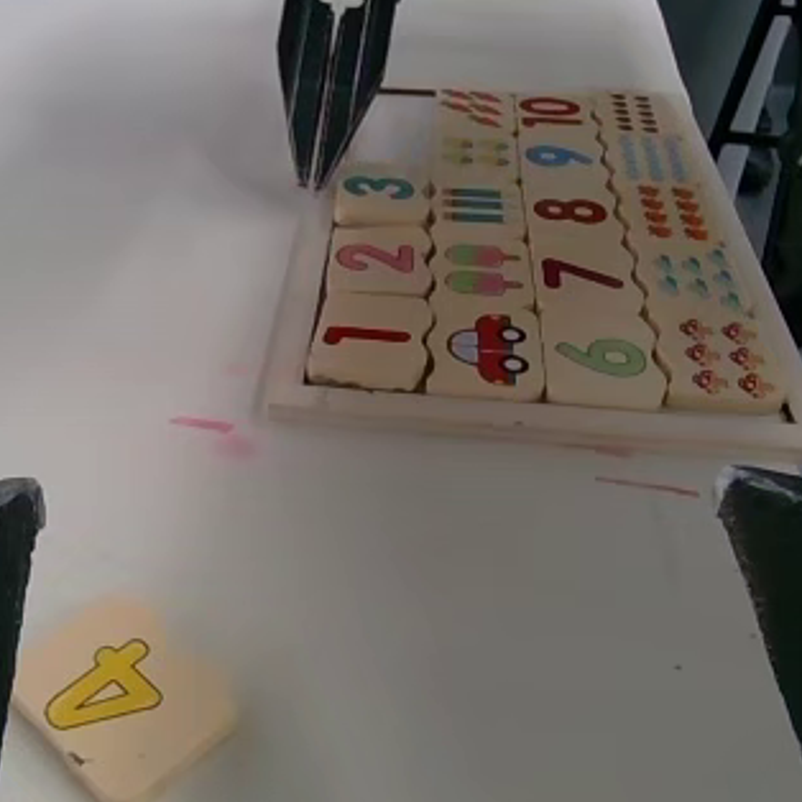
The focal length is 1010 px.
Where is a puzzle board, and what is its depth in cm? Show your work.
Location: (524, 264)
Edges: (296, 242), (765, 282)
Span in the image = √((765 - 296)² + (282 - 242)²) = 471 px
Actual span ≈ 12.8 cm
Distance = focal length · actual span / span in the image = 1010 · 12.8 / 471 = 27.4 cm
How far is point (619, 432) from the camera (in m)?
0.222
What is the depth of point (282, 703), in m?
0.173
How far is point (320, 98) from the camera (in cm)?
30.8
